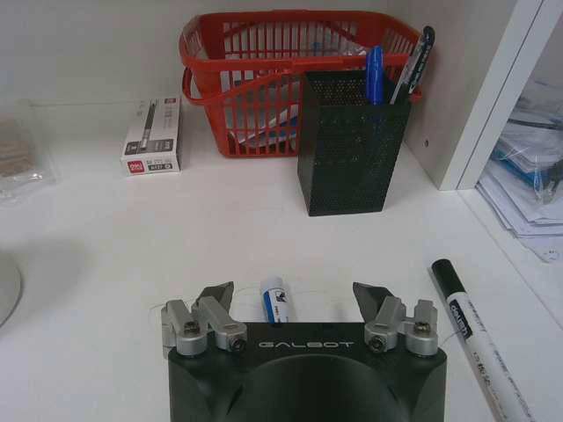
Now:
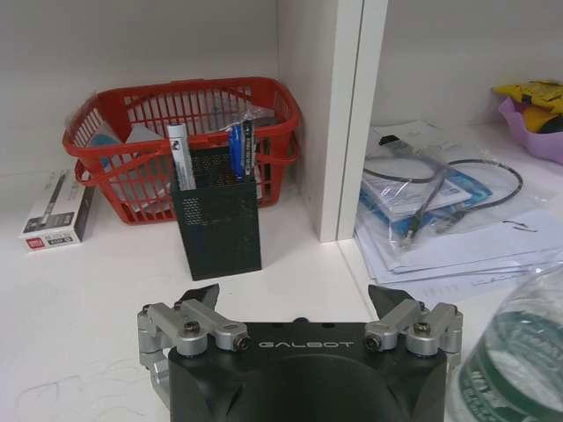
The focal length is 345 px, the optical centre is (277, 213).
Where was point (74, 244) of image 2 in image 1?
[173, 173]
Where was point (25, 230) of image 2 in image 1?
[126, 152]
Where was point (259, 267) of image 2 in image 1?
[380, 209]
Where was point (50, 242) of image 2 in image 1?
[150, 167]
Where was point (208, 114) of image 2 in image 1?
[307, 51]
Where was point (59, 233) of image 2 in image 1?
[160, 158]
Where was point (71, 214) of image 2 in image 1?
[170, 140]
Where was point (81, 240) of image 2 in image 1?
[180, 169]
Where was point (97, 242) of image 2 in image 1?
[196, 172]
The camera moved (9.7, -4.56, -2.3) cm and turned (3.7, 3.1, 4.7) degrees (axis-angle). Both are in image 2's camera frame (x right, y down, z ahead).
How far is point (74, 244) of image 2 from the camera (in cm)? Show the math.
Match in image 1: (173, 173)
Lens distortion: small
Corrected for the turn = (173, 173) rotated by (-3.7, -3.1, -4.7) degrees = (151, 204)
Parallax in x = 151 - 74 = 77 px
Pixels from centre = 151 - 277 = -126 px
Depth = (focal length * move right - pixels from centre * move ahead) / parallax = (345 * 9.7 - (-126) * (-2.3)) / 77 = (3346.5 - 289.8) / 77 = 3056.7 / 77 = 39.7 cm
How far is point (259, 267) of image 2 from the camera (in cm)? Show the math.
Match in image 1: (380, 209)
Lens distortion: small
Corrected for the turn = (380, 209) rotated by (-3.7, -3.1, -4.7) degrees = (360, 224)
Parallax in x = 360 - 259 = 101 px
Pixels from centre = 360 - 277 = 83 px
Depth = (focal length * move right - pixels from centre * move ahead) / parallax = (345 * 9.7 - 83 * (-2.3)) / 101 = (3346.5 - (-190.9)) / 101 = 3537.4 / 101 = 35.0 cm
